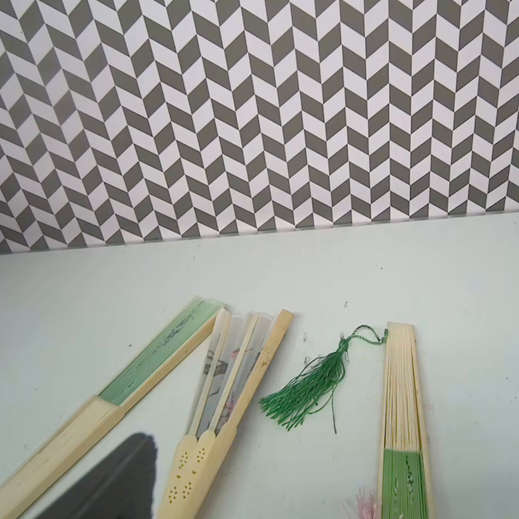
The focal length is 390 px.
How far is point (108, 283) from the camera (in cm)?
43.3
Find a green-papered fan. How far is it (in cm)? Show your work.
Position in the image: (402, 425)
Opposite edges: (381, 444), (426, 440)
Size in the image = √((426 − 381)² + (444 − 440)²) = 45 px
True size ≈ 2.9 cm
Distance = focal length × true size ÷ size in the image = 390 × 2.9 ÷ 45 = 25.1 cm
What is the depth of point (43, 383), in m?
0.318
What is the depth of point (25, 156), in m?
0.461
